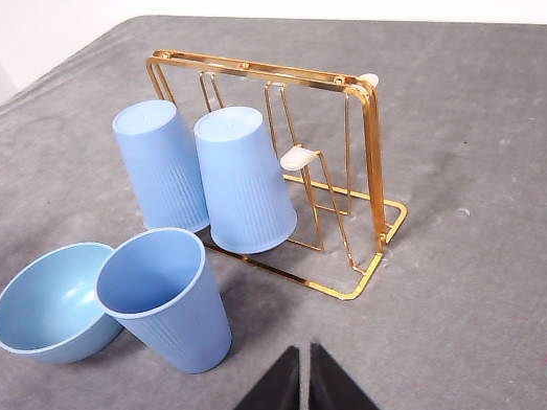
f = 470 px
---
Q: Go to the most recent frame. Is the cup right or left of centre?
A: left
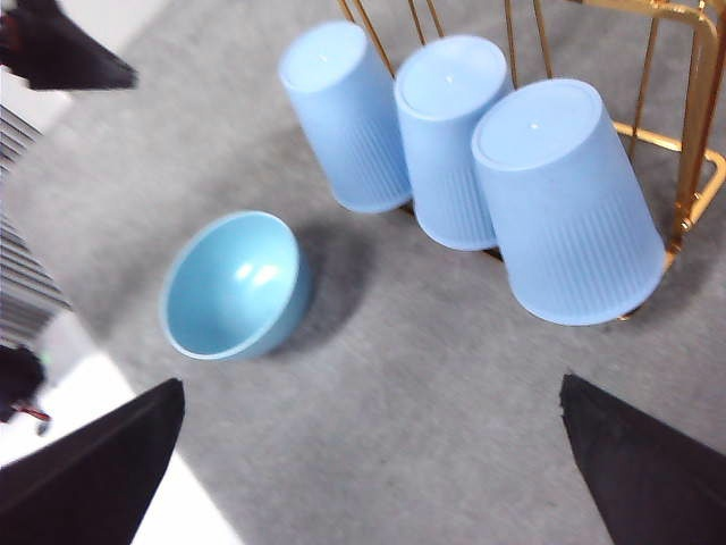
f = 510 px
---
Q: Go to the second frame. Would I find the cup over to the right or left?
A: right
